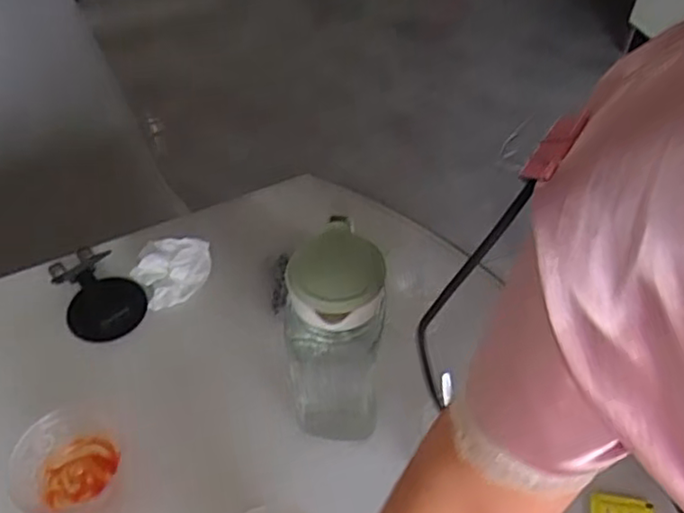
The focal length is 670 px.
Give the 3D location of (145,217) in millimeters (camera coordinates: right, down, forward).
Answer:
(-485, -97, 1650)

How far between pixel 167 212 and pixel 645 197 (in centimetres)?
153.3

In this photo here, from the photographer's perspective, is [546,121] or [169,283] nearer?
[169,283]

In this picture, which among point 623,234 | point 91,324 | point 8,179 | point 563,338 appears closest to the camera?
point 623,234

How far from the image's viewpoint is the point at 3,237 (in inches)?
57.70

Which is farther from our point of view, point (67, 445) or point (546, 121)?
point (546, 121)

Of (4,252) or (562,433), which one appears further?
(4,252)

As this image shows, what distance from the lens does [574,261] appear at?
28.6 cm

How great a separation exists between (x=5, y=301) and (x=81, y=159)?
0.74m

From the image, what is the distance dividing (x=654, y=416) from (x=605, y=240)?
0.330 feet

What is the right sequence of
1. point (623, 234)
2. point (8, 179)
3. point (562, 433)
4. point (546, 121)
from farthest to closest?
point (546, 121) > point (8, 179) > point (562, 433) > point (623, 234)

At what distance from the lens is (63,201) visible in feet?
4.90

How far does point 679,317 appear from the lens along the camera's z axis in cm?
27.0

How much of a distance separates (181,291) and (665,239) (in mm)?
618

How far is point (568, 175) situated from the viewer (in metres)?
0.29

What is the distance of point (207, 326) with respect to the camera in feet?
2.53

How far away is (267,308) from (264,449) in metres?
0.18

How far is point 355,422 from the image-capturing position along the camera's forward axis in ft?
2.15

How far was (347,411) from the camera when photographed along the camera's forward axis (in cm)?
64.9

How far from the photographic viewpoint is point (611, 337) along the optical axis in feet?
0.97

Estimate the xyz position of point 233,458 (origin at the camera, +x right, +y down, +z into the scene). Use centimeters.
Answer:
(-10.8, 20.2, 66.9)

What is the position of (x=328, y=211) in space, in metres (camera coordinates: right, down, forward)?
(-0.019, -0.060, 0.903)
